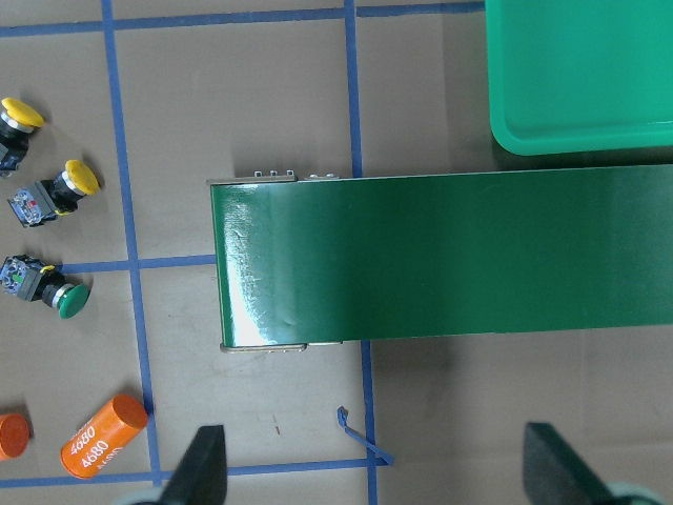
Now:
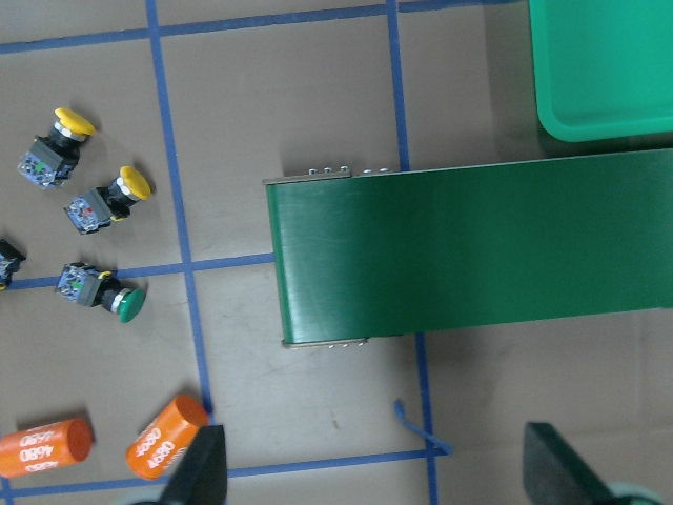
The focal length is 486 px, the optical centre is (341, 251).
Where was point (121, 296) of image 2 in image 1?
[62, 291]
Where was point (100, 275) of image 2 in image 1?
[42, 269]
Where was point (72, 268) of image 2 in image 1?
[13, 261]
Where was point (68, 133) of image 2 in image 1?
[15, 124]
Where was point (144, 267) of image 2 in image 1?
[90, 263]
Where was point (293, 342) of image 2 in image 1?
[232, 346]
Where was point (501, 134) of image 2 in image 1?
[454, 145]
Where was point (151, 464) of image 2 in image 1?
[85, 463]
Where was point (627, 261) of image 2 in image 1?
[569, 279]
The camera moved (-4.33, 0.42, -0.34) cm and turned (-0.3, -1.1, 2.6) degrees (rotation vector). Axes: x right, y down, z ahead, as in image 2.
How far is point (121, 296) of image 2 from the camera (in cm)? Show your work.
Same point in image 1: (62, 291)
Lens distortion: small
With the camera's turn undone = (62, 291) rotated by (0.3, 1.1, -2.6) degrees = (76, 300)
Shift in x = 76 - 121 = -45 px
Pixels from centre = 76 - 341 = -265 px
Depth = (focal length * move right - pixels from centre * move ahead) / shift = (486 * (-4.33) - (-265) * (-0.34)) / (-45) = (-2104.38 - 90.1) / (-45) = -2194.48 / (-45) = 48.8 cm
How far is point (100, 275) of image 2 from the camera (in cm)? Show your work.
Same point in image 1: (42, 269)
Lens distortion: small
With the camera's turn undone = (42, 269) rotated by (0.3, 1.1, -2.6) degrees = (56, 279)
Shift in x = 56 - 100 = -44 px
Pixels from centre = 56 - 341 = -285 px
Depth = (focal length * move right - pixels from centre * move ahead) / shift = (486 * (-4.33) - (-285) * (-0.34)) / (-44) = (-2104.38 - 96.9) / (-44) = -2201.28 / (-44) = 50.0 cm
